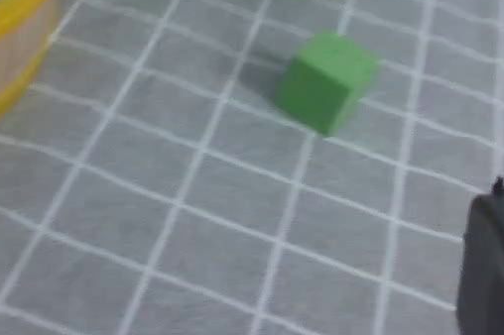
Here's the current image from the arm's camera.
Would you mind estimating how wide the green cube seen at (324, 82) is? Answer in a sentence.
Width-wise, the green cube seen at (324, 82) comes in at 3.8 cm.
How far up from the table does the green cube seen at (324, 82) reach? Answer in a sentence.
As it sits, the green cube seen at (324, 82) is 3.6 cm tall.
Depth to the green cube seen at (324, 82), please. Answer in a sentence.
The camera's distance to the green cube seen at (324, 82) comes out to 44.9 cm.
